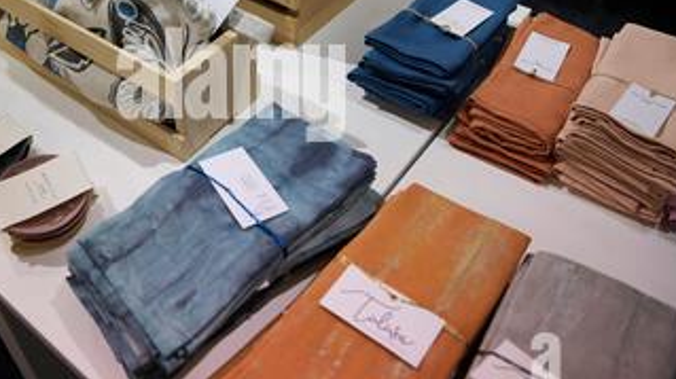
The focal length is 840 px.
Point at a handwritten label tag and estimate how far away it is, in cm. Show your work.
Position in the image: (382, 316)
Edge pixels: (333, 284), (431, 346)
Size in pixels = √((431 − 333)² + (346 − 284)²) = 116 px
Physical size ≈ 9.1 cm
Distance = focal length × physical size / size in pixels = 840 × 9.1 / 116 = 65.9 cm
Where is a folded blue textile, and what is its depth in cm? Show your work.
Position in the image: (206, 246)
Edge pixels: (98, 322), (357, 151)
Size in pixels = √((357 − 98)² + (322 − 151)²) = 310 px
Physical size ≈ 26.3 cm
Distance = focal length × physical size / size in pixels = 840 × 26.3 / 310 = 71.3 cm
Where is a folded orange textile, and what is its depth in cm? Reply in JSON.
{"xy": [405, 265], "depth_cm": 70.3}
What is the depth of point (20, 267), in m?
0.769
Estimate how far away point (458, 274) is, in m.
0.695
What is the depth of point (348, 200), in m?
0.767
